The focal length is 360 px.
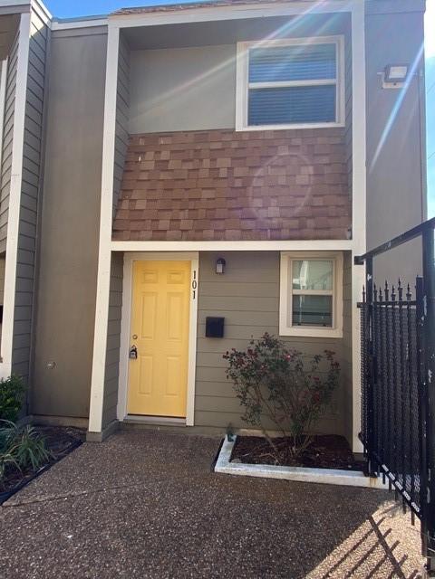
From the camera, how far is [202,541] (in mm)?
2510

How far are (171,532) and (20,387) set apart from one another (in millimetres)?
2740

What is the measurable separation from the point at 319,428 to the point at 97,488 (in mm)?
2615

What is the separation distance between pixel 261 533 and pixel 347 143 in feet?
13.5

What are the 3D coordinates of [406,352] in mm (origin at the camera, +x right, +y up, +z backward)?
(1551, -517, -2918)

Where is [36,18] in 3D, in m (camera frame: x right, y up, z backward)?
(-2.48, 3.72, -4.87)

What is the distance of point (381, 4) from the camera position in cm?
450

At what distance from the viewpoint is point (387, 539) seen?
2592 mm

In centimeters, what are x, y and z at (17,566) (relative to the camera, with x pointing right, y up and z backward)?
(-128, -178, -228)

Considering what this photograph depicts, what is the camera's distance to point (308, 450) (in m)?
3.94

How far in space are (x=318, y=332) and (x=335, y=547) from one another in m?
2.38

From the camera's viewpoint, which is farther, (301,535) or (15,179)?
(15,179)

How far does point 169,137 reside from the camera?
4848 millimetres

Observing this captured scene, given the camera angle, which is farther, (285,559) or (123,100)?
(123,100)

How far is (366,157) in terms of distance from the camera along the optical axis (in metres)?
4.29

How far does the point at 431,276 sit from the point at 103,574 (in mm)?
2720

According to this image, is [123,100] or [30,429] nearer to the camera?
[30,429]

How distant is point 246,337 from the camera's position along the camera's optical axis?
4586 millimetres

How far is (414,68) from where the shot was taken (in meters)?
4.44

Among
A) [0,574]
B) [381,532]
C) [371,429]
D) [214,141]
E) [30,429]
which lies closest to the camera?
[0,574]

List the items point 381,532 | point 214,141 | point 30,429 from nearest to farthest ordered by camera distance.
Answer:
point 381,532, point 30,429, point 214,141

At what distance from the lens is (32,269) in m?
4.87

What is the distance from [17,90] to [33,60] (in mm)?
534
